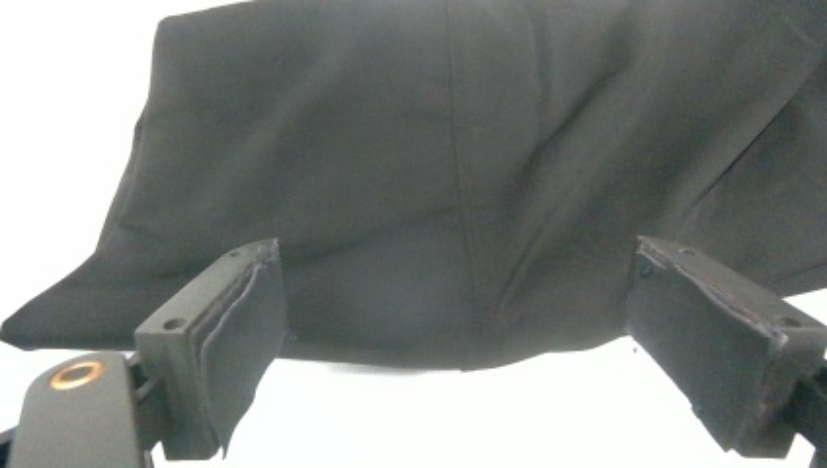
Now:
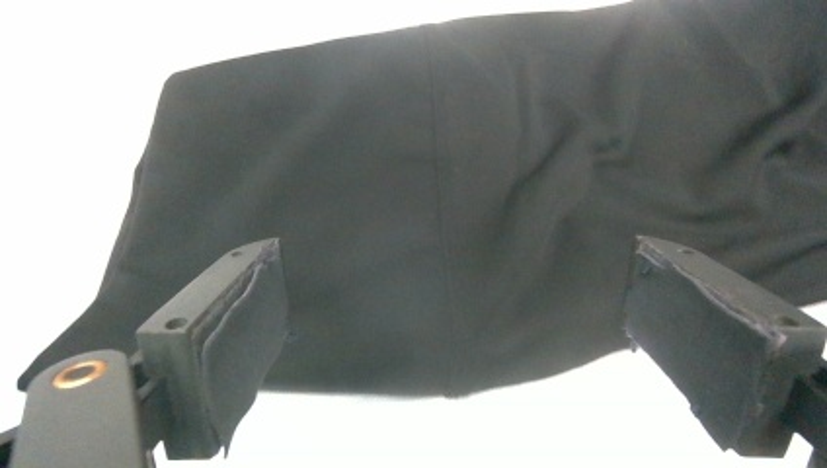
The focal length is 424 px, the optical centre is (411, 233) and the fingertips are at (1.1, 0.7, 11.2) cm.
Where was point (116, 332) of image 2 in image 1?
[113, 287]
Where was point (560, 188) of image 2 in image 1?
[584, 150]
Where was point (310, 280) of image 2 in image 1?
[318, 237]
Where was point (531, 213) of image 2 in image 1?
[554, 175]
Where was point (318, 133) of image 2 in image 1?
[326, 85]
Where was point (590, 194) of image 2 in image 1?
[614, 156]
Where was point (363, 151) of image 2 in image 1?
[374, 105]
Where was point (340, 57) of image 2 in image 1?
[348, 5]
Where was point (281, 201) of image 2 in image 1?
[288, 157]
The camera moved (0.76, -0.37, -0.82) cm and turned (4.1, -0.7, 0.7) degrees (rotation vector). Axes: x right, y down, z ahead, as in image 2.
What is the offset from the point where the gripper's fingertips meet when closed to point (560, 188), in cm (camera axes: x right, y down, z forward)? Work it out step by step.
Same point in image 1: (584, 150)
Lens distortion: small
Without the rotation = (584, 150) rotated by (-4.1, 0.7, -0.7) degrees = (587, 179)
Parallax in x = 587 - 560 = 27 px
Pixels from centre = 587 - 411 = 176 px
Depth = (focal length * move right - pixels from centre * move ahead) / parallax = (424 * 0.76 - 176 * (-0.82)) / 27 = (322.24 - (-144.32)) / 27 = 466.56 / 27 = 17.3 cm
Right of the camera = (x - centre x) * depth / focal length = (560 - 411) * 17.3 / 424 = 6.1 cm
Down from the camera = (y - centre y) * depth / focal length = (188 - 233) * 17.3 / 424 = -1.8 cm
Offset = (right, down, depth) - fingertips = (6.1, -1.8, 17.3) - (1.1, 0.7, 11.2) = (5.0, -2.5, 6.1) cm
Between the fingers? no
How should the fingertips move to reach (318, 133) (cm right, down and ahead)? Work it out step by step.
Same point in image 1: (326, 85)
Lens distortion: small, but the parallax is too slight for a reliable depth
Estimated depth ~ 18.8 cm
Right of the camera = (x - centre x) * depth / focal length = (318 - 411) * 18.8 / 424 = -4.1 cm
Down from the camera = (y - centre y) * depth / focal length = (133 - 233) * 18.8 / 424 = -4.4 cm
Offset = (right, down, depth) - fingertips = (-4.1, -4.4, 18.8) - (1.1, 0.7, 11.2) = (-5.2, -5.1, 7.6) cm
Between the fingers? no
